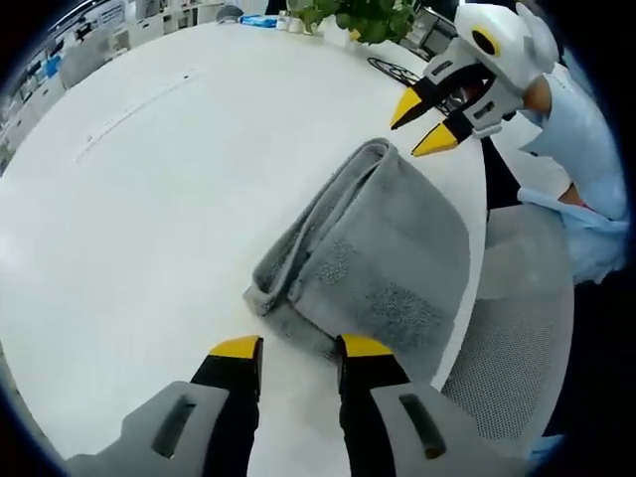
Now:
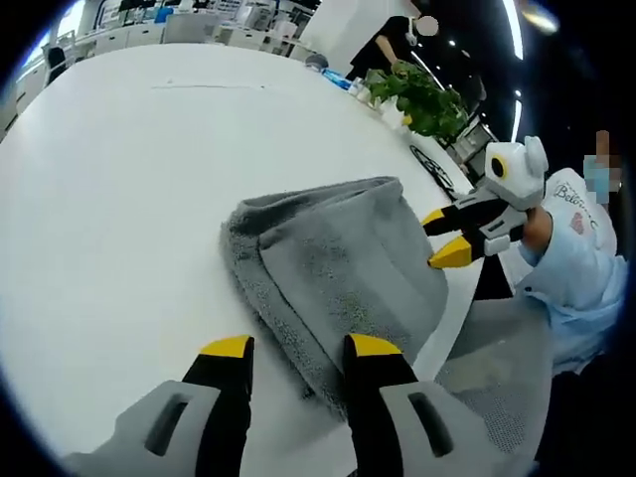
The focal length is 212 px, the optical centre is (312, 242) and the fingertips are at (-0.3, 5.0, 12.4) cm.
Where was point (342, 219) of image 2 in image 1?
[355, 228]
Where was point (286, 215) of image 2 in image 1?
[301, 257]
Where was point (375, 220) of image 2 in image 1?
[383, 204]
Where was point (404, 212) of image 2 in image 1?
[409, 176]
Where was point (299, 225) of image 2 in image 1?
[318, 262]
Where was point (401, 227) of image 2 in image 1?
[410, 194]
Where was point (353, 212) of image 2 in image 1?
[364, 212]
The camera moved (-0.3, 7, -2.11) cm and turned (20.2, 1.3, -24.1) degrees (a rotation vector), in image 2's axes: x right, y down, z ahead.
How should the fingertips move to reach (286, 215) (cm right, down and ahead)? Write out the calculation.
Same point in image 1: (301, 257)
Lens distortion: small
Without the rotation = (301, 257) rotated by (-20.2, -1.3, 24.1) degrees = (273, 327)
Shift in y = 327 − 215 = 112 px
Pixels from centre = 327 − 242 = 85 px
Depth = (focal length × move down − pixels from centre × move ahead) / shift = (212 × 7 − 85 × (-2.11)) / 112 = (1484 − (-179.35)) / 112 = 1663.35 / 112 = 14.9 cm
Right of the camera = (x − centre x) × depth / focal length = (286 − 312) × 14.9 / 212 = -1.8 cm
Down from the camera = (y − centre y) × depth / focal length = (215 − 242) × 14.9 / 212 = -1.9 cm
Offset = (right, down, depth) − fingertips = (-1.8, -1.9, 14.9) − (-0.3, 5.0, 12.4) = (-1.5, -6.9, 2.5) cm
Between the fingers? no
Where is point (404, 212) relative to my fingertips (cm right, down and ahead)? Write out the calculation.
Same point in image 1: (409, 176)
Lens distortion: large, but it mostly cancels out here
Without the rotation = (409, 176) rotated by (-20.2, -1.3, 24.1) degrees = (405, 294)
Shift in y = 294 − 212 = 82 px
Pixels from centre = 294 − 242 = 52 px
Depth = (focal length × move down − pixels from centre × move ahead) / shift = (212 × 7 − 52 × (-2.11)) / 82 = (1484 − (-109.72)) / 82 = 1593.72 / 82 = 19.4 cm
Right of the camera ≈ 9.1 cm
Down from the camera ≈ -3.0 cm
Offset = (right, down, depth) − fingertips = (9.1, -3.0, 19.4) − (-0.3, 5.0, 12.4) = (9.4, -8.0, 7.0) cm
Between the fingers? no
